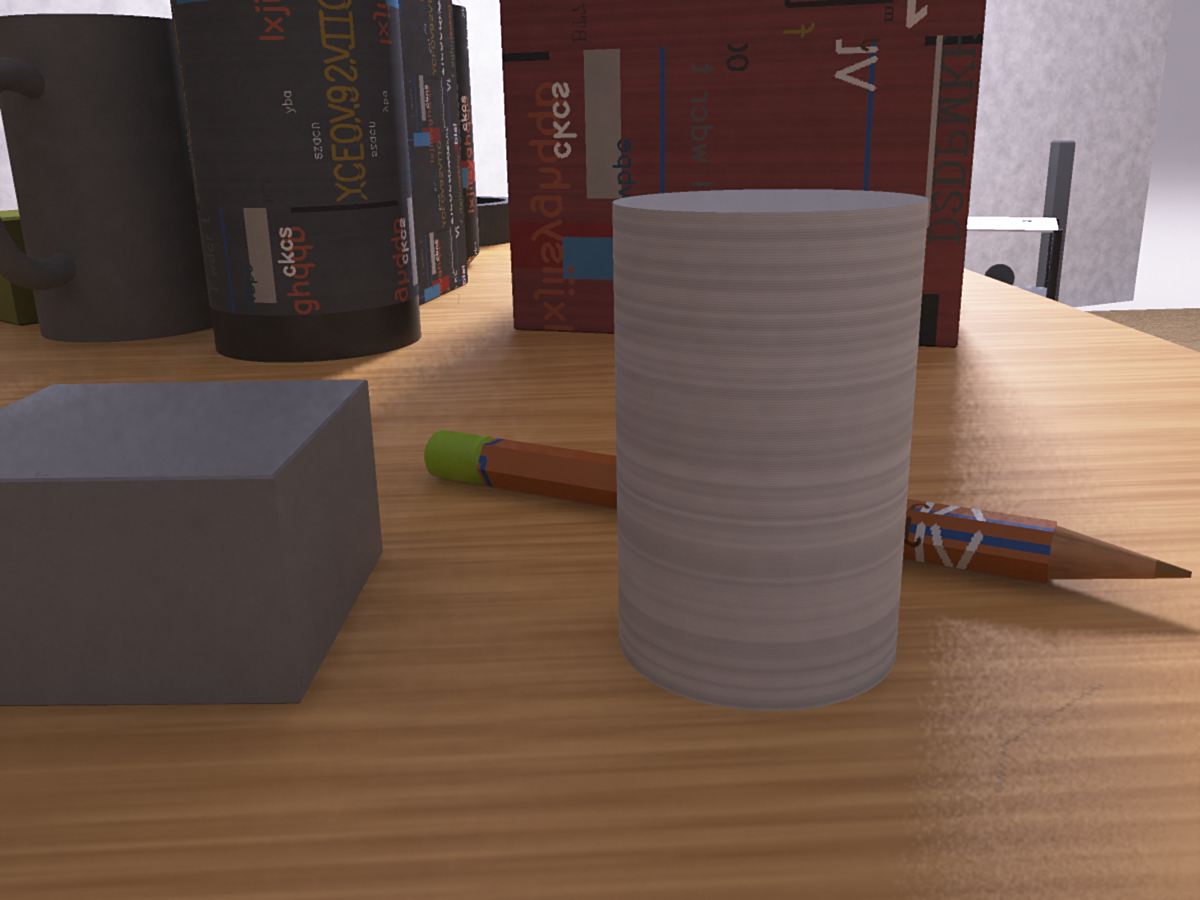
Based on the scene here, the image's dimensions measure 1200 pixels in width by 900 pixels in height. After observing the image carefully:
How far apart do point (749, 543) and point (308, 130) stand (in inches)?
9.39

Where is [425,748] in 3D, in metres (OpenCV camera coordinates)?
(-0.021, 0.035, 0.125)

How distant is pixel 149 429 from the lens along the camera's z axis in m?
0.146

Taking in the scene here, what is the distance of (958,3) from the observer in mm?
303

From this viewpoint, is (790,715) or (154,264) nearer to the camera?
(790,715)

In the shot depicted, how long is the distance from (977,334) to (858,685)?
0.810 ft

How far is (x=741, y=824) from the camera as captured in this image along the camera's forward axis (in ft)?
0.362

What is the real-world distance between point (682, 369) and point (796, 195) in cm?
3.2

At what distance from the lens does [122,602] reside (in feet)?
0.429

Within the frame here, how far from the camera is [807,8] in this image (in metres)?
0.315

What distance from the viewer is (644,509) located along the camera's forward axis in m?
0.132

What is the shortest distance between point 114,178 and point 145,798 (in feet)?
0.962

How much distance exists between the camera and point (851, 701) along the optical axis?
133 mm

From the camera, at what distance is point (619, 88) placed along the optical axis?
33.9 cm

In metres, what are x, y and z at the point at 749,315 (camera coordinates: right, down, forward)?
(0.017, -0.015, 0.117)

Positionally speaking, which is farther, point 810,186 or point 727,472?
point 810,186

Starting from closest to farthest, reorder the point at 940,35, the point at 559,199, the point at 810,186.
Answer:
the point at 940,35 → the point at 810,186 → the point at 559,199
